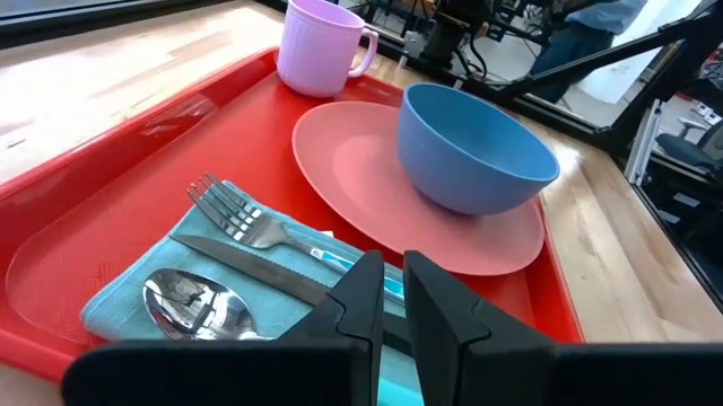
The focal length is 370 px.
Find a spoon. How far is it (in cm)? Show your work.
Pixel: (199, 305)
Opposite edges: (145, 303), (245, 303)
Span in the image = 245 - 145 = 100 px
True span ≈ 4.7 cm
Depth = focal length · true span / span in the image = 370 · 4.7 / 100 = 17.4 cm
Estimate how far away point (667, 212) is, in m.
0.723
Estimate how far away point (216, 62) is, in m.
0.429
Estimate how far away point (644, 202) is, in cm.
54.9
